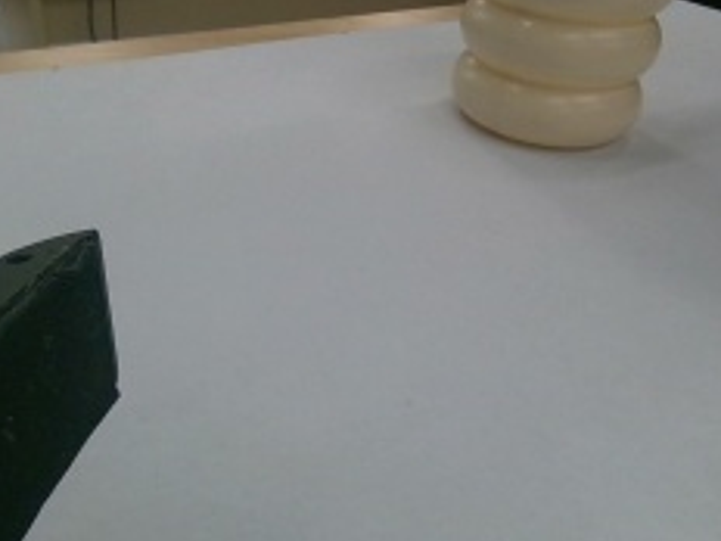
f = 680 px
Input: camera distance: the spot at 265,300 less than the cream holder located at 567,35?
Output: yes
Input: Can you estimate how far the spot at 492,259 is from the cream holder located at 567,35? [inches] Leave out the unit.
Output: 4.9
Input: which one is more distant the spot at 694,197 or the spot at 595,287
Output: spot at 694,197
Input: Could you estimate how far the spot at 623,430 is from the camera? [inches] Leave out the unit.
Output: 7.8
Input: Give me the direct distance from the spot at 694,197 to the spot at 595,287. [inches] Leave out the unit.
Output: 4.2
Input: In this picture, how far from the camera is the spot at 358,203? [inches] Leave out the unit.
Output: 11.5
